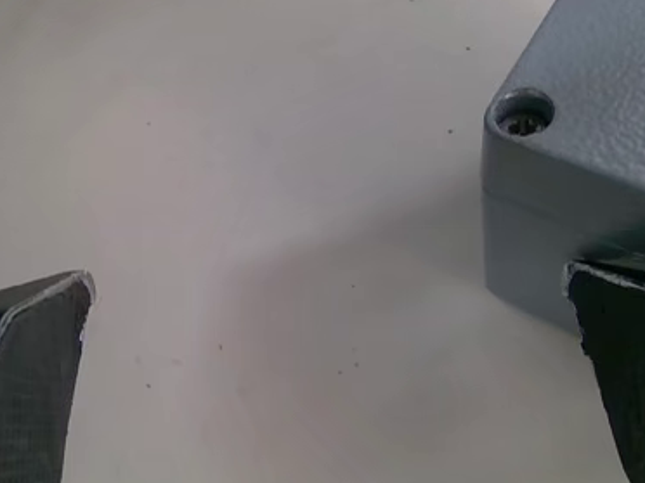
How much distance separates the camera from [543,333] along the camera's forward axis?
0.130 meters

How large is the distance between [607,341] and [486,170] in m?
0.028

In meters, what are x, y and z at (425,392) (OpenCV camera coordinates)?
(0.020, 0.029, 0.130)

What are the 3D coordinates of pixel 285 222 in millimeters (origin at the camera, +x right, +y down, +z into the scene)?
(-9, -4, 155)

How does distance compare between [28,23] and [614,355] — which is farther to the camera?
[28,23]

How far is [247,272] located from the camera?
151mm

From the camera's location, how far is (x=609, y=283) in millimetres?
90

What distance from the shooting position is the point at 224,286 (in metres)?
0.151

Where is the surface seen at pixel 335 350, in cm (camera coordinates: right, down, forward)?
(0.2, 2.3, 13.9)

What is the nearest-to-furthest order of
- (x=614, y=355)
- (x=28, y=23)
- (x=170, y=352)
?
(x=614, y=355), (x=170, y=352), (x=28, y=23)

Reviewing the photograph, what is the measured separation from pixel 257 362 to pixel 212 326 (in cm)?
1.4

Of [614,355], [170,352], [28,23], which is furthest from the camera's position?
[28,23]

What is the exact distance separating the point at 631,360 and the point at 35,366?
0.239 ft

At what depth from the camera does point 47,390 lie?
0.082m

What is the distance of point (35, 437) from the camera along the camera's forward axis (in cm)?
7.6

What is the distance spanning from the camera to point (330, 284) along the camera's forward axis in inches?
5.72

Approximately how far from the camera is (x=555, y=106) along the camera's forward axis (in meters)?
0.085

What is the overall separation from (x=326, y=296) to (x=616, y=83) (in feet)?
0.246

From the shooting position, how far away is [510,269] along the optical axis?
11.6cm

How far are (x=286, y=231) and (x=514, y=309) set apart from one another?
0.172 ft

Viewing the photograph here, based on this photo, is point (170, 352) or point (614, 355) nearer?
point (614, 355)
